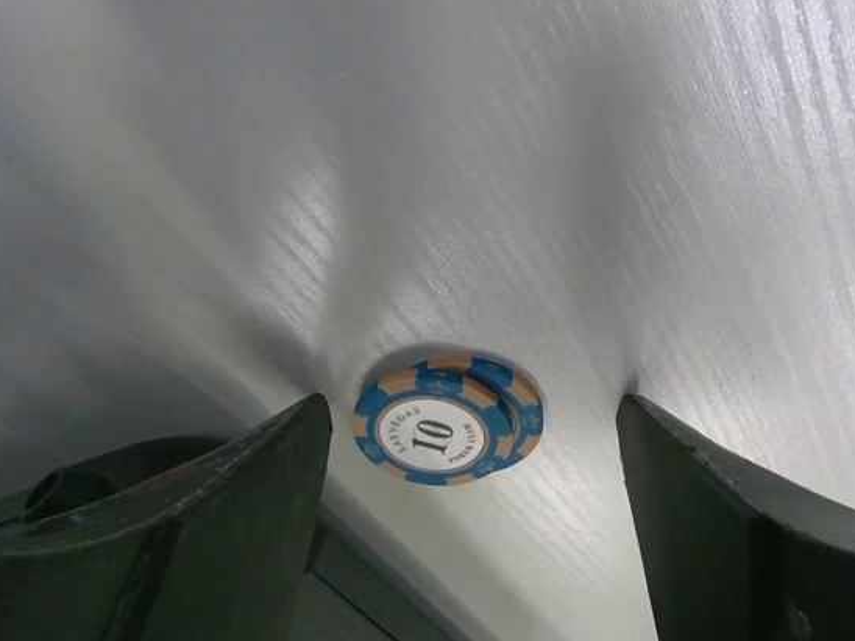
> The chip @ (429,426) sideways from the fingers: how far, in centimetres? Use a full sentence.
In the left-right direction, the chip @ (429,426) is displaced from the claw by 1.1 cm left.
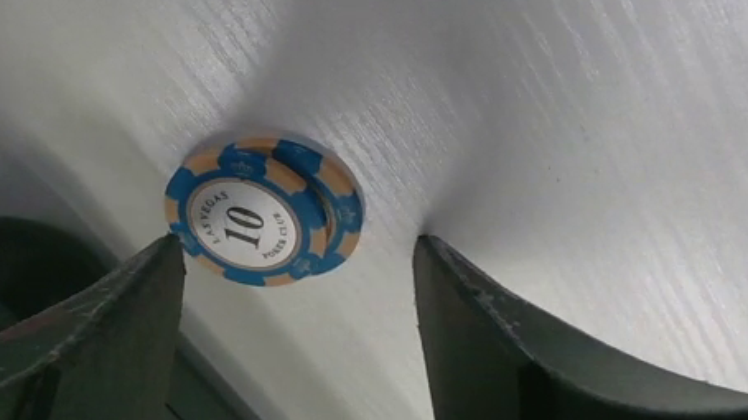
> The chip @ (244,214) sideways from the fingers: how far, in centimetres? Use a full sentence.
In the left-right direction, the chip @ (244,214) is displaced from the claw by 1.3 cm left.
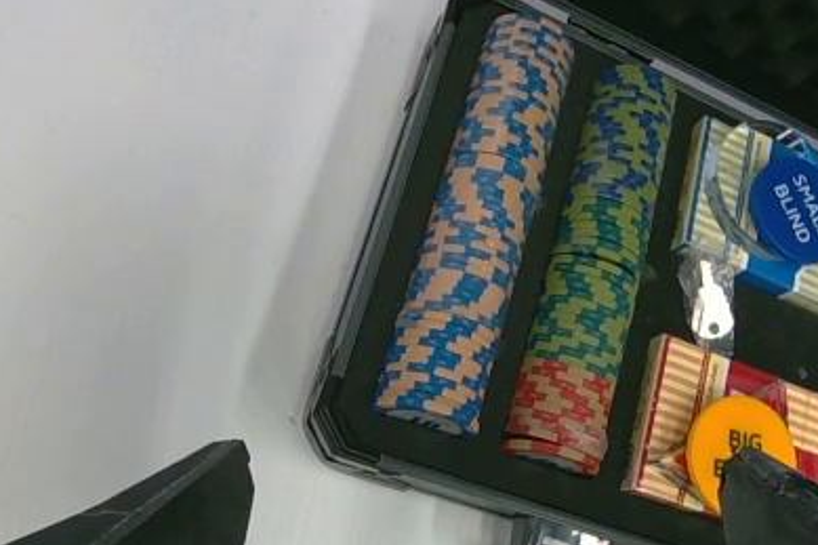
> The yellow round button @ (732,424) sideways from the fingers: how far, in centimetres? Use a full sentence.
In the left-right direction, the yellow round button @ (732,424) is displaced from the claw by 9.8 cm right.
